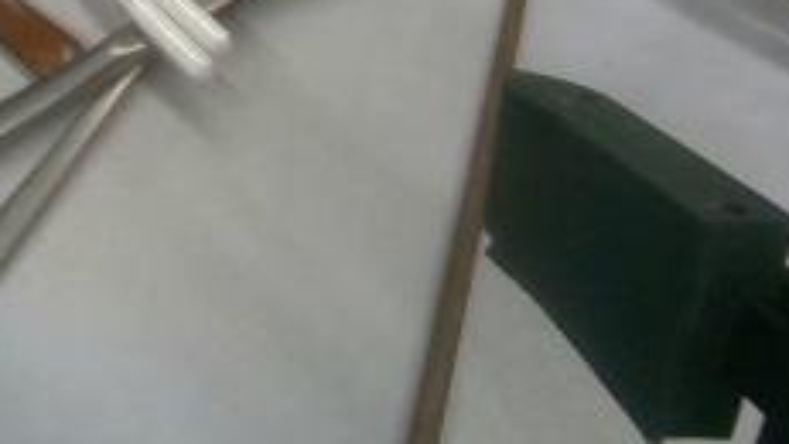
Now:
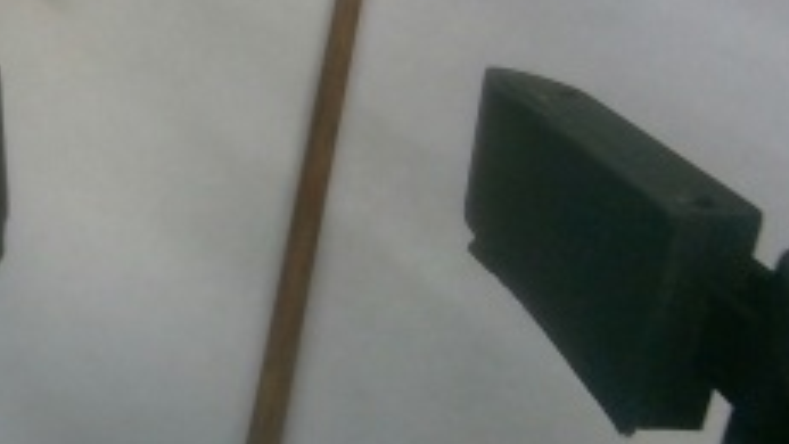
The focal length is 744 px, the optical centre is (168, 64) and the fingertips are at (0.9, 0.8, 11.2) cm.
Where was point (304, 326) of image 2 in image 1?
out of view
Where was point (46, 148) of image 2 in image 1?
[196, 277]
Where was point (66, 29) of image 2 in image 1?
[224, 170]
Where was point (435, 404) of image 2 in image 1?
out of view
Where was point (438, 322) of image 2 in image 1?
out of view
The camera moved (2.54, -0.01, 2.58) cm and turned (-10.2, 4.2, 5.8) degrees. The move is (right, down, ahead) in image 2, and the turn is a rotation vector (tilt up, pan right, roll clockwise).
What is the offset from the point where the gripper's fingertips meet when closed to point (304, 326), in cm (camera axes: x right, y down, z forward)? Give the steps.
Match in image 1: out of view, so can't triangulate
Estimated depth ≈ 15.5 cm
Right of the camera = (x - centre x) × depth / focal length = (304 - 168) × 15.5 / 744 = 2.8 cm
Down from the camera = (y - centre y) × depth / focal length = (326 - 64) × 15.5 / 744 = 5.5 cm
Offset = (right, down, depth) - fingertips = (2.8, 5.5, 15.5) - (0.9, 0.8, 11.2) = (1.9, 4.7, 4.3) cm
Between the fingers? no
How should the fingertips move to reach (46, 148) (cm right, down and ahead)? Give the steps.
Match in image 1: (196, 277)
Lens distortion: small
Without the rotation = (196, 277) rotated by (10.2, -4.2, -5.8) degrees = (155, 138)
Parallax in x = 155 - 46 = 109 px
Pixels from centre = 155 - 168 = -13 px
Depth = (focal length × move right - pixels from centre × move ahead) / parallax = (744 × 2.54 - (-13) × 2.58) / 109 = (1889.76 - (-33.54)) / 109 = 1923.3 / 109 = 17.6 cm
Right of the camera = (x - centre x) × depth / focal length = (46 - 168) × 17.6 / 744 = -2.9 cm
Down from the camera = (y - centre y) × depth / focal length = (148 - 64) × 17.6 / 744 = 2.0 cm
Offset = (right, down, depth) - fingertips = (-2.9, 2.0, 17.6) - (0.9, 0.8, 11.2) = (-3.8, 1.2, 6.4) cm
Between the fingers? no
